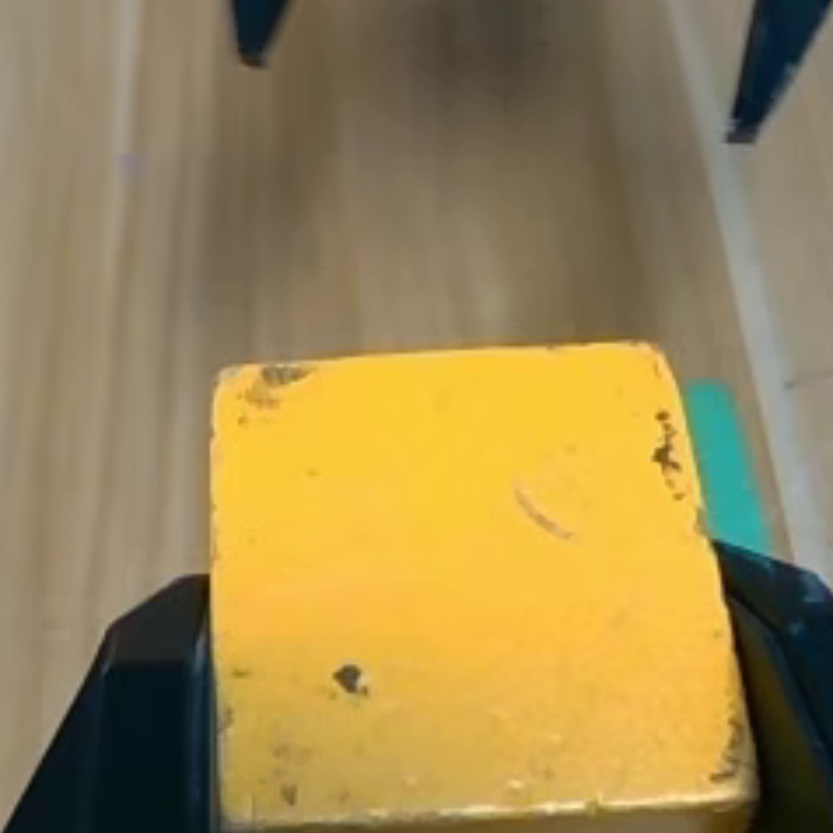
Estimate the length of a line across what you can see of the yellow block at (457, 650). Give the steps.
Actual size ≈ 4.0 cm
Edges: (216, 663), (733, 636)
Size in the image = sqrt((733 - 216)^2 + (663 - 636)^2) = 518 px
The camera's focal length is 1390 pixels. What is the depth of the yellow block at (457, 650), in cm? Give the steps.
Depth = focal length * actual size / size in the image = 1390 * 4.0 / 518 = 10.7 cm
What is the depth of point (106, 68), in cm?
36.2
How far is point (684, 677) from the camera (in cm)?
10.4
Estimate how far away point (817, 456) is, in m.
0.270
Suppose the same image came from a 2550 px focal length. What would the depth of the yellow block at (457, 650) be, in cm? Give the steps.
Depth = focal length * actual size / size in the image = 2550 * 4.0 / 518 = 19.7 cm
